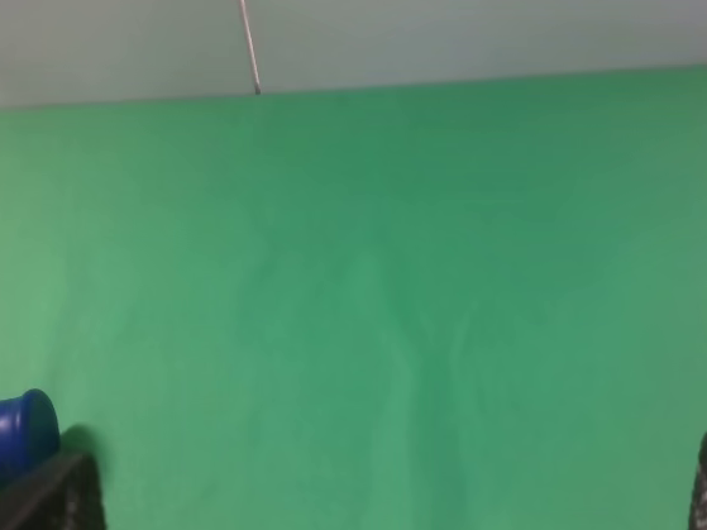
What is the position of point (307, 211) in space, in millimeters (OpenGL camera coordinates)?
(-34, 40, -583)

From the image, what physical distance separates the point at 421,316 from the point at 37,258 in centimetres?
27.8

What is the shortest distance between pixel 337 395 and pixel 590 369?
0.154m

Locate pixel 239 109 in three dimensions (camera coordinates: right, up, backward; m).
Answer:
(-0.101, 0.138, -0.690)

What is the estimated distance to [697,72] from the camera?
70.1 centimetres

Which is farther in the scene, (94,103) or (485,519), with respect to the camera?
(94,103)

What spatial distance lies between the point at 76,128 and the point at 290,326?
309mm

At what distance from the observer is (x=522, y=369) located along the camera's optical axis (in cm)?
46.6

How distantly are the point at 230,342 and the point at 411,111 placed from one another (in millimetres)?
289

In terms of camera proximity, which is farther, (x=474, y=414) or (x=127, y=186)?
(x=127, y=186)

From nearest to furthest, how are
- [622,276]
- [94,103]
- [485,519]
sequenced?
[485,519], [622,276], [94,103]

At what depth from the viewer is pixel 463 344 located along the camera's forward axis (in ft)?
1.582

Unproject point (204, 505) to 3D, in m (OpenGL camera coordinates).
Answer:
(-0.079, -0.128, -0.410)

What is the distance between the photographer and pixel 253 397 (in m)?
0.460

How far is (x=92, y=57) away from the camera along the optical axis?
0.681 meters

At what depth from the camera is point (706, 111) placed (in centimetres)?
65.7

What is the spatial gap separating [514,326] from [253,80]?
351 mm

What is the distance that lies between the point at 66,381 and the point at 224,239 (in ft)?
0.491

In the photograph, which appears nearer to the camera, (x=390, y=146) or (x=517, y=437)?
(x=517, y=437)

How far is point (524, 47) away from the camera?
27.15 inches

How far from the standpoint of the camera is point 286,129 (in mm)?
664

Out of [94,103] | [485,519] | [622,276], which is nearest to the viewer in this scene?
[485,519]

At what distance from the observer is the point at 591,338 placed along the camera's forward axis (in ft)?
1.582
